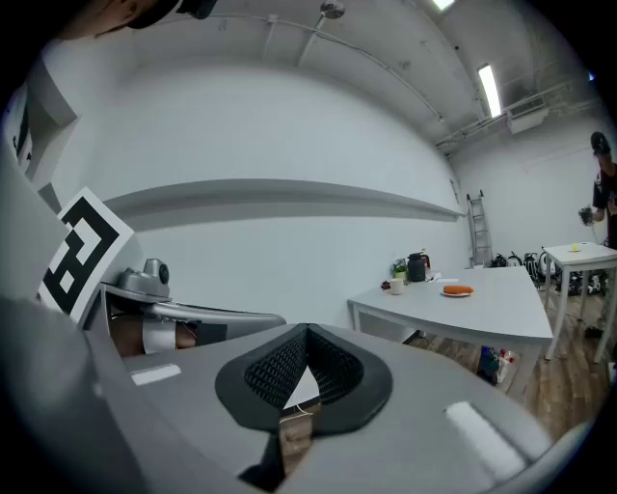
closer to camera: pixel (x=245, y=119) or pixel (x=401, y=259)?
Pixel (x=245, y=119).
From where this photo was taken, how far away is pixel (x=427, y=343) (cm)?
106.9 cm.
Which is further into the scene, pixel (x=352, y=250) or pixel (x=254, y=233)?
Pixel (x=352, y=250).
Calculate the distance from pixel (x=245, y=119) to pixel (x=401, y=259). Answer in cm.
149.3 cm.
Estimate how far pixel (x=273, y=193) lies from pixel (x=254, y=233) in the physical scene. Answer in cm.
25.2 cm.
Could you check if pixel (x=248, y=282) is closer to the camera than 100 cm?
Yes.
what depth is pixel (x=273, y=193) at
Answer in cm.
79.1 cm.
